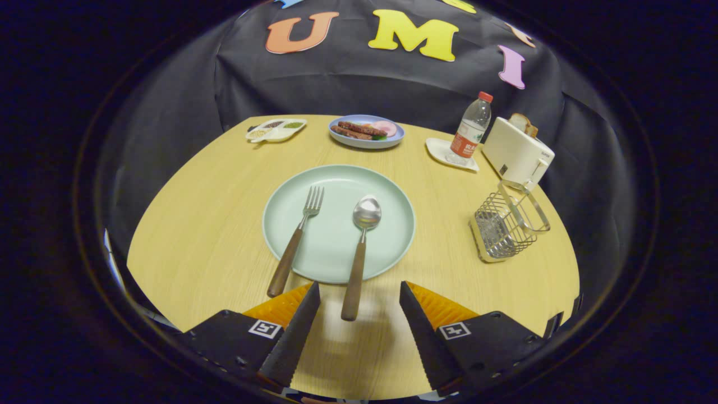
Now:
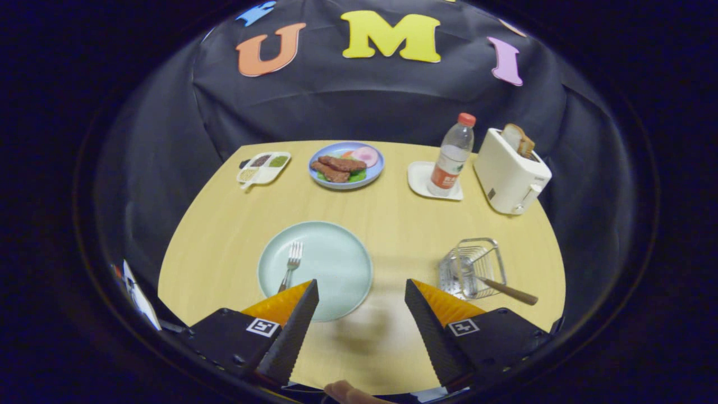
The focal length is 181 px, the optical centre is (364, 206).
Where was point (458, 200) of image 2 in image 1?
[474, 171]
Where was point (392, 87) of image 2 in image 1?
[410, 77]
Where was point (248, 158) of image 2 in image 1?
[257, 124]
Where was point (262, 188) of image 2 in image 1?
[274, 145]
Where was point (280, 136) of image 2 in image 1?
[292, 111]
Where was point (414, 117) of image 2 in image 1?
[426, 106]
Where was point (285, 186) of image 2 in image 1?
[300, 144]
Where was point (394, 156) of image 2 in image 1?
[410, 132]
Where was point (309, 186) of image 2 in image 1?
[328, 144]
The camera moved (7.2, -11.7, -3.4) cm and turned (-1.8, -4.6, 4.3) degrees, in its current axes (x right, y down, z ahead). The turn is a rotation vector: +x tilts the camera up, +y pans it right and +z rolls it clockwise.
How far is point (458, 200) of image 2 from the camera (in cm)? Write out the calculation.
In image 1: (474, 171)
Lens distortion: too large to triangulate
Estimated depth ≈ 40.0 cm
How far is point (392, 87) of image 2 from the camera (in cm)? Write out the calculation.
In image 1: (410, 77)
Lens distortion: too large to triangulate
Estimated depth ≈ 51.0 cm
